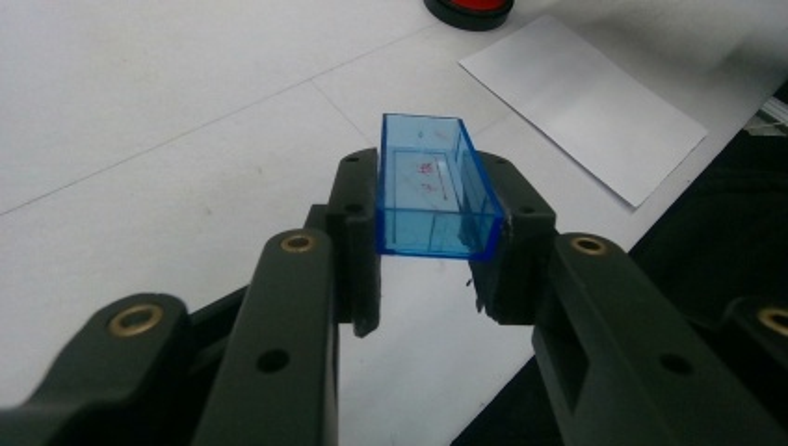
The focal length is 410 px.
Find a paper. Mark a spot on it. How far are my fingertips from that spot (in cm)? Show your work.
Where the fingertips would meet: at (411, 205), depth ≈ 10.8 cm
Paper: at (625, 134), depth ≈ 26.7 cm
Ahead = object depth - fingertip depth = 26.7 - 10.8 = 15.9 cm
Right of the fingertips ≈ 14.9 cm
Down from the fingertips ≈ -5.4 cm
Total distance = sqrt(ahead^2 + right^2 + down^2) = sqrt(15.9^2 + 14.9^2 + (-5.4)^2) = 22.4 cm
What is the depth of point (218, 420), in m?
0.047
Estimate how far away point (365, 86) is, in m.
0.254
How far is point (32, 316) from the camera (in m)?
0.162
